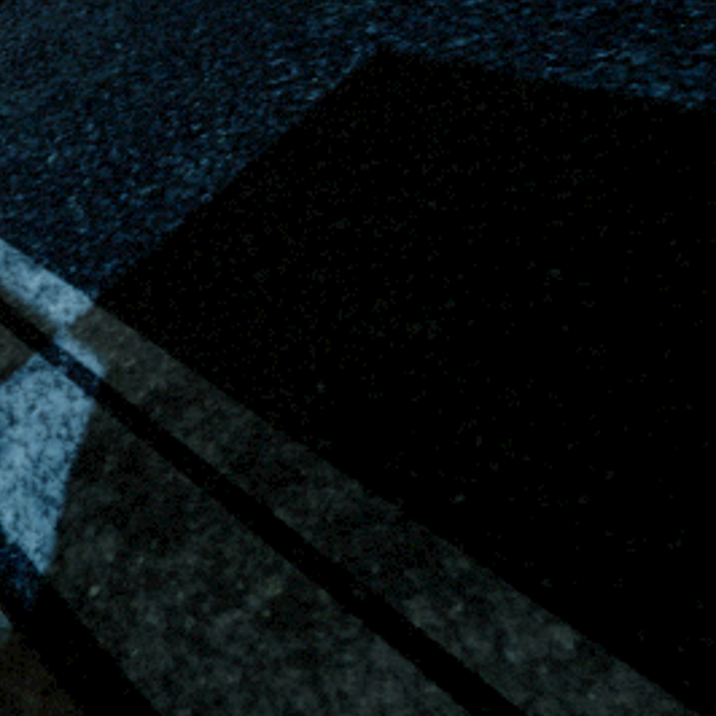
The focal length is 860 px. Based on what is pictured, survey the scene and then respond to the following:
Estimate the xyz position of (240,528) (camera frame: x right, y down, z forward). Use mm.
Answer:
(-284, 418, 2042)

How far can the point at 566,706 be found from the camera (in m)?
1.56

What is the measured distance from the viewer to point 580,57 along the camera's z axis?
295 cm

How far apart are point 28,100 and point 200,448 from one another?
2.56 m

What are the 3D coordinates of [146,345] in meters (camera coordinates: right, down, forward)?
(-0.65, -0.03, 2.63)

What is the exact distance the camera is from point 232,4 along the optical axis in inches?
158

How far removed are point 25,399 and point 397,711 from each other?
1.61 m

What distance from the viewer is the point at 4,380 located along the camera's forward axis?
8.93 feet

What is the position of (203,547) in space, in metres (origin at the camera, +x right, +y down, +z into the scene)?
(-0.38, 0.46, 2.03)

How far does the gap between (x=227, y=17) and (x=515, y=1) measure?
1.28 m

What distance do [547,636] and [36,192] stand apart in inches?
108

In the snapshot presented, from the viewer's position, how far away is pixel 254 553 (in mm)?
1981

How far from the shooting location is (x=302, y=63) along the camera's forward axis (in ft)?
11.4

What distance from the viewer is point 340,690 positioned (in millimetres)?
1684

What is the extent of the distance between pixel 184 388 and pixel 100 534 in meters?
0.50

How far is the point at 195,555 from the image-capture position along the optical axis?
6.63 ft

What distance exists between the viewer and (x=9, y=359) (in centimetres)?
279
